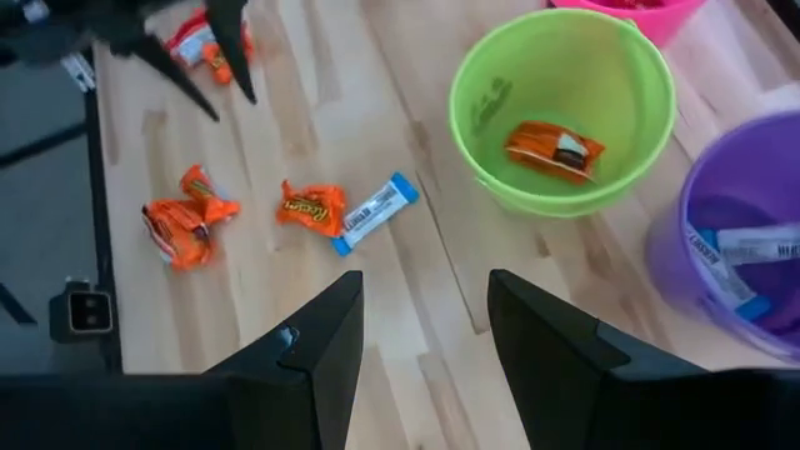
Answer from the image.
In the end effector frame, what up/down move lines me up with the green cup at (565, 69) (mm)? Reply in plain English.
To bring the jaws onto the green cup at (565, 69) vertically in the wrist view, the gripper should travel 57mm up.

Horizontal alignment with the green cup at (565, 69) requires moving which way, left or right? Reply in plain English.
To reach the green cup at (565, 69), the hand has to go right.

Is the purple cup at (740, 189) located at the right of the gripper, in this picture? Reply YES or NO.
YES

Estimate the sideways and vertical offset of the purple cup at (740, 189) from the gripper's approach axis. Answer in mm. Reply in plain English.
The in-plane displacement from the gripper axis to the purple cup at (740, 189) amounts to 266mm to the right and 33mm down.

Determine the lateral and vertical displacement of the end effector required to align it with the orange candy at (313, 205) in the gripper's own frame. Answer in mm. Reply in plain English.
In the gripper's own frame, pointing the fingers straight at the orange candy at (313, 205) calls for a shift of 95mm to the left and 71mm down.

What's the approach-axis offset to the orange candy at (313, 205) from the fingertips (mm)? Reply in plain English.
Counting only the direction the gripper points, the orange candy at (313, 205) is ahead of the jaw tips by 290mm.

